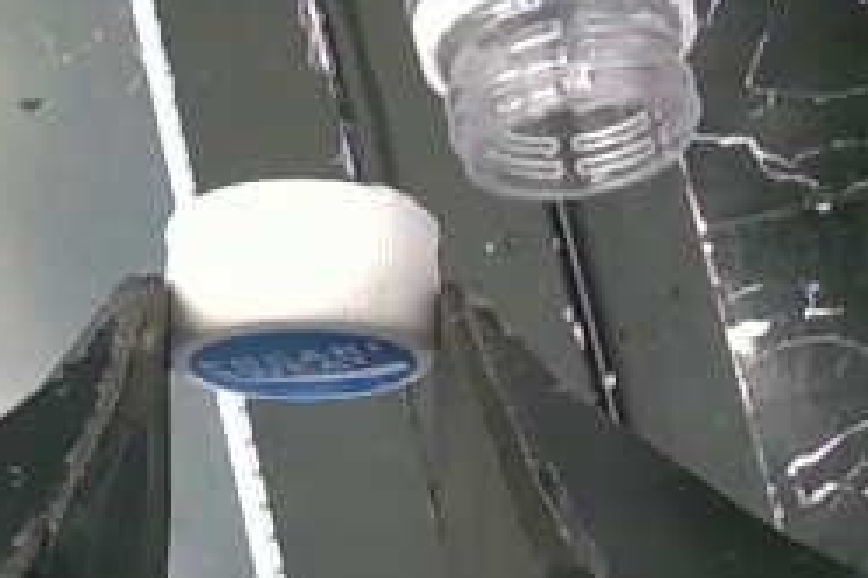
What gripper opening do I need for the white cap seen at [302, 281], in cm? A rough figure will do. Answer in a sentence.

It's about 3 centimeters across.

